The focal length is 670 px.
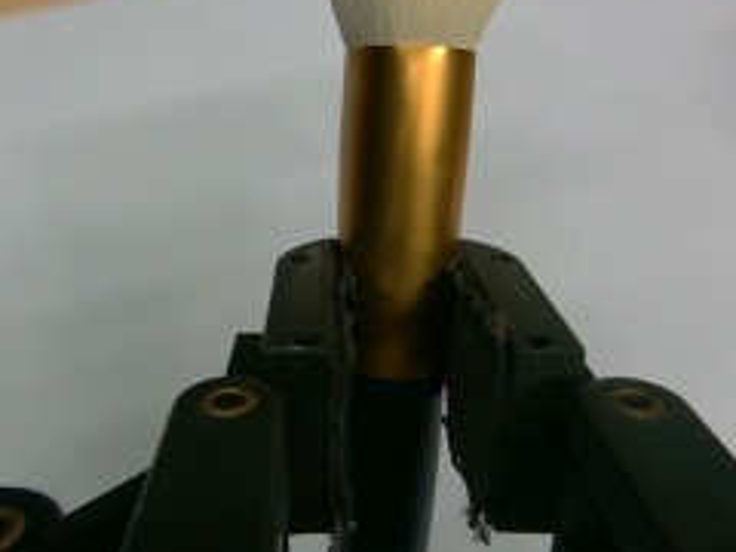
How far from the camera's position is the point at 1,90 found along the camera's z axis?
8.85 inches

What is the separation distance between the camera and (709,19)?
10.05 inches

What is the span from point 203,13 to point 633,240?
171mm

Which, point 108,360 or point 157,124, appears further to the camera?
point 157,124

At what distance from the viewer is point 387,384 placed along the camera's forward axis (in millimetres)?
89

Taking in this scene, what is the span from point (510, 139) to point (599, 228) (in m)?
0.042

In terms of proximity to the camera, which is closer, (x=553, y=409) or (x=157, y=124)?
(x=553, y=409)

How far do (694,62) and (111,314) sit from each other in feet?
0.725

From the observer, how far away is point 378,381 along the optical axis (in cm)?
8.9

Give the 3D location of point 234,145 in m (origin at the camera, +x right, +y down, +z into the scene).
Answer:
(-0.045, -0.044, 0.223)

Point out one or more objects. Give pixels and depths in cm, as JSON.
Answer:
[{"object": "gold ferrule", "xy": [409, 197], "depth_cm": 8.1}]

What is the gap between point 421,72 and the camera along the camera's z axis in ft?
0.249

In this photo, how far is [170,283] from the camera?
0.666 feet

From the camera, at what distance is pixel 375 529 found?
0.302ft

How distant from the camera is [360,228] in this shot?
84mm

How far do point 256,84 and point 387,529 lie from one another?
0.178m

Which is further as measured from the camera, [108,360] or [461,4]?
[108,360]

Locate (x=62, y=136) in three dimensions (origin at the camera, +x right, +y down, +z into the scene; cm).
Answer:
(-10.4, -4.7, 22.0)
